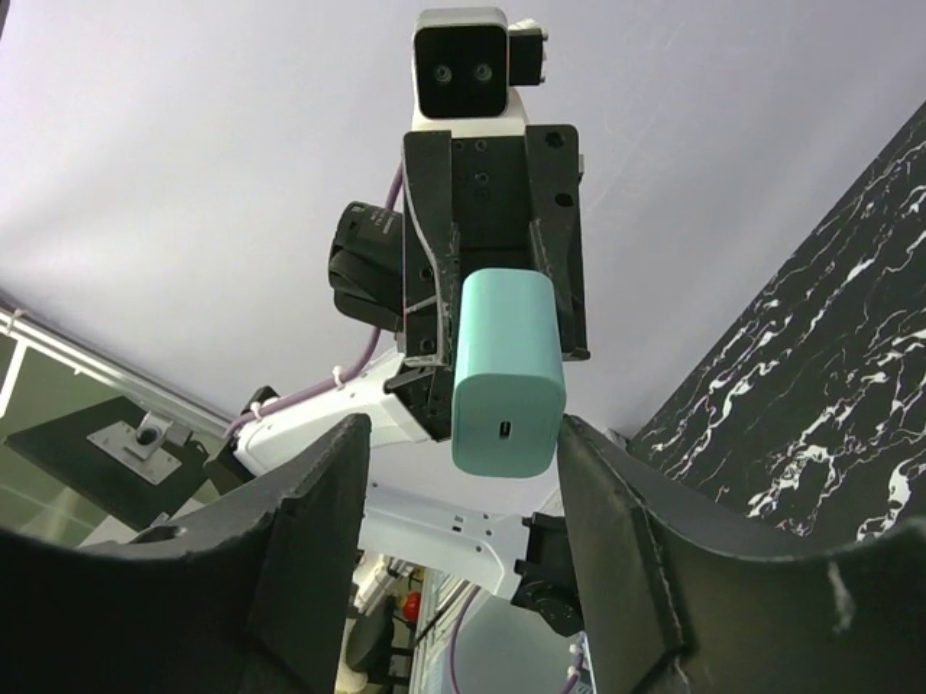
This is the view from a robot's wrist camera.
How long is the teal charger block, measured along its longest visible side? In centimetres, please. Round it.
6 cm

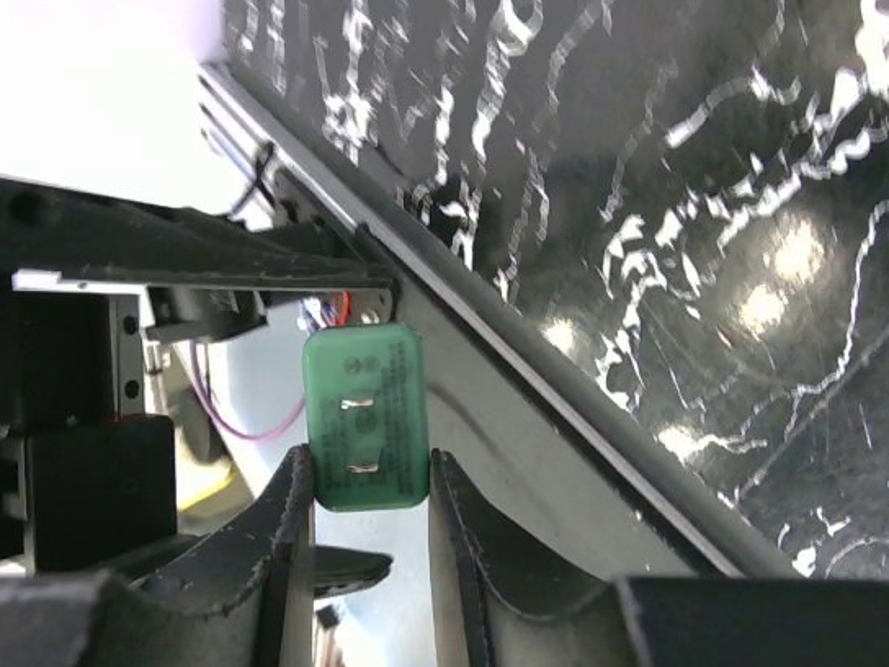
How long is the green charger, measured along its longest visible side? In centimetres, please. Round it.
4 cm

